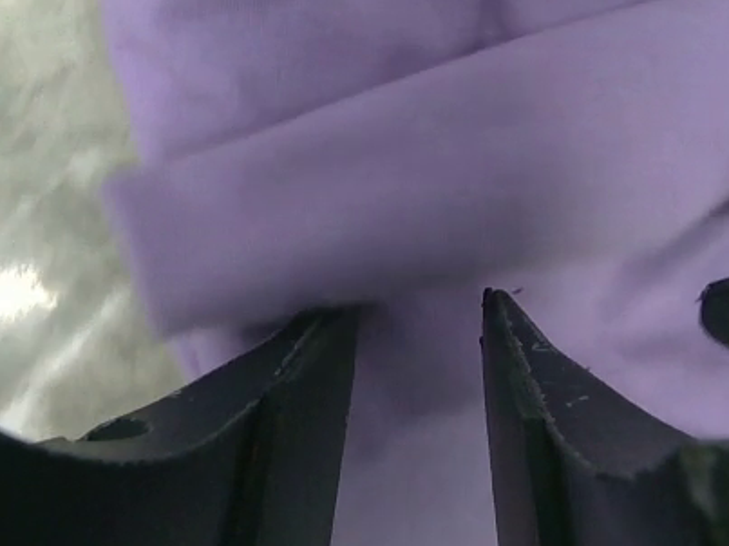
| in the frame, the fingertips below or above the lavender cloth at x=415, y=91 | Below. |
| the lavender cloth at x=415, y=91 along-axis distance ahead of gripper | 1.4 inches. |
